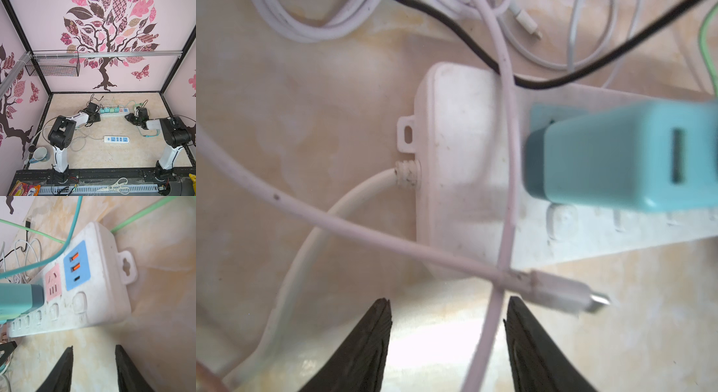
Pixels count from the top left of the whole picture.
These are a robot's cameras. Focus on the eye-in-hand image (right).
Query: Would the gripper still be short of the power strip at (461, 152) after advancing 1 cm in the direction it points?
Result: Yep
